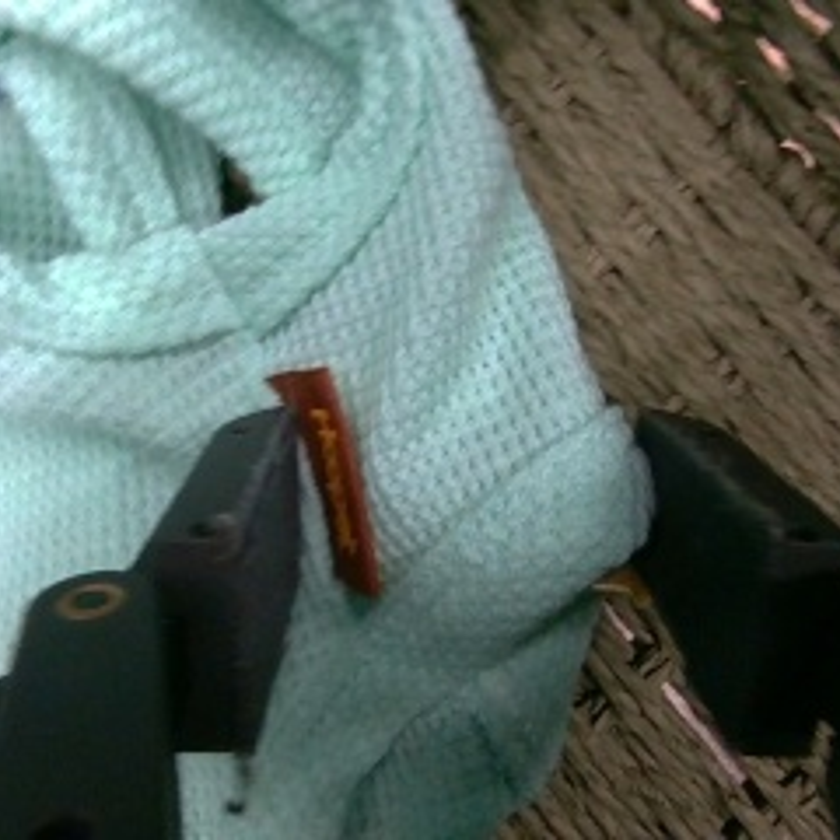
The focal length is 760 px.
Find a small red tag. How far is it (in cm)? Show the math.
Location: (341, 481)
Edge pixels: (300, 373), (376, 595)
Span in the image = √((376 − 300)² + (595 − 373)²) = 235 px
Physical span ≈ 2.8 cm
Distance = focal length × physical span / span in the image = 760 × 2.8 / 235 = 9.1 cm
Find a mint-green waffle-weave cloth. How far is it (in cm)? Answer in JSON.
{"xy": [8, 383], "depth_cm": 8.8}
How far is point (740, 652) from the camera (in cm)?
7.5
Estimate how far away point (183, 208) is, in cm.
9.4
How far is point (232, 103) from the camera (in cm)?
8.9
